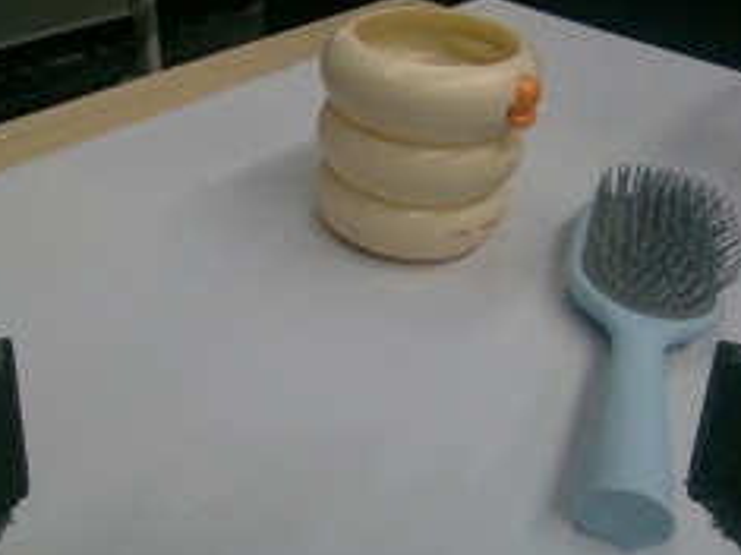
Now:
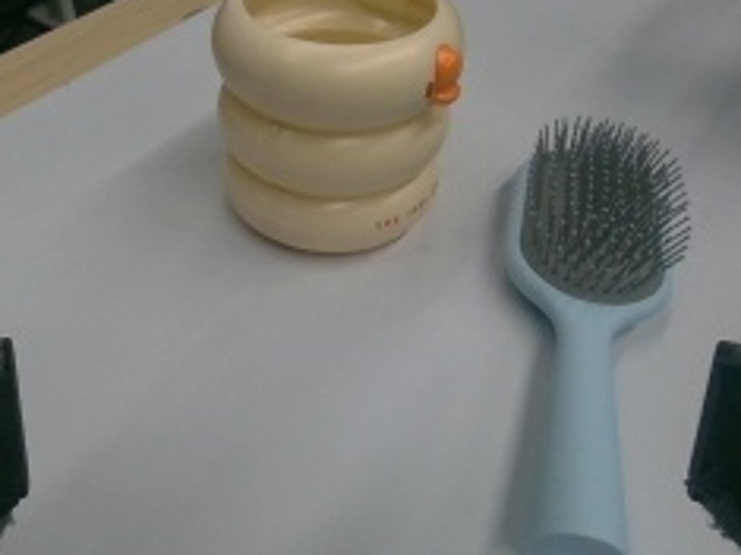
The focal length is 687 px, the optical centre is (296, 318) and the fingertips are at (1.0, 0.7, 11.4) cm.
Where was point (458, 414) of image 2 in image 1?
[516, 401]
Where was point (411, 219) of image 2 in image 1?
[482, 235]
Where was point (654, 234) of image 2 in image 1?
[708, 257]
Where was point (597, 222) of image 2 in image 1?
[655, 243]
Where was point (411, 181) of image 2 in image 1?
[485, 199]
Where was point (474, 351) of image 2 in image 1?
[533, 352]
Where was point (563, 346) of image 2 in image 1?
[617, 352]
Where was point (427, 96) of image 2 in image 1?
[507, 117]
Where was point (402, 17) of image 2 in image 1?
[486, 60]
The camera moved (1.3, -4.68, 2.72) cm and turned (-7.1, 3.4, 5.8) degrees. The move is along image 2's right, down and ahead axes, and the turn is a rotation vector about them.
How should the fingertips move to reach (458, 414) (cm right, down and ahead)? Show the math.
Same point in image 1: (516, 401)
Lens distortion: small
Without the rotation = (516, 401) rotated by (7.1, -3.4, -5.8) degrees = (474, 295)
Parallax in y = 295 - 414 = -119 px
Pixels from centre = 295 - 318 = -23 px
Depth = (focal length * move down - pixels from centre * move ahead) / parallax = (687 * (-4.68) - (-23) * 2.72) / (-119) = (-3215.16 - (-62.56)) / (-119) = -3152.6 / (-119) = 26.5 cm
Right of the camera = (x - centre x) * depth / focal length = (458 - 296) * 26.5 / 687 = 6.2 cm
Down from the camera = (y - centre y) * depth / focal length = (414 - 318) * 26.5 / 687 = 3.7 cm
From the fingertips = (right, down, depth) - fingertips = (6.2, 3.7, 26.5) - (1.0, 0.7, 11.4) = (5.2, 3.0, 15.1) cm
If I closed now, would that point be between the fingertips? no
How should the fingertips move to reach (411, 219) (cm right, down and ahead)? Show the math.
Same point in image 1: (482, 235)
Lens distortion: small
Without the rotation = (482, 235) rotated by (7.1, -3.4, -5.8) degrees = (429, 132)
Parallax in y = 132 - 219 = -87 px
Pixels from centre = 132 - 318 = -186 px
Depth = (focal length * move down - pixels from centre * move ahead) / parallax = (687 * (-4.68) - (-186) * 2.72) / (-87) = (-3215.16 - (-505.92)) / (-87) = -2709.24 / (-87) = 31.1 cm
Right of the camera = (x - centre x) * depth / focal length = (411 - 296) * 31.1 / 687 = 5.2 cm
Down from the camera = (y - centre y) * depth / focal length = (219 - 318) * 31.1 / 687 = -4.5 cm
From the fingertips = (right, down, depth) - fingertips = (5.2, -4.5, 31.1) - (1.0, 0.7, 11.4) = (4.2, -5.2, 19.7) cm
If I closed now, would that point be between the fingertips? no
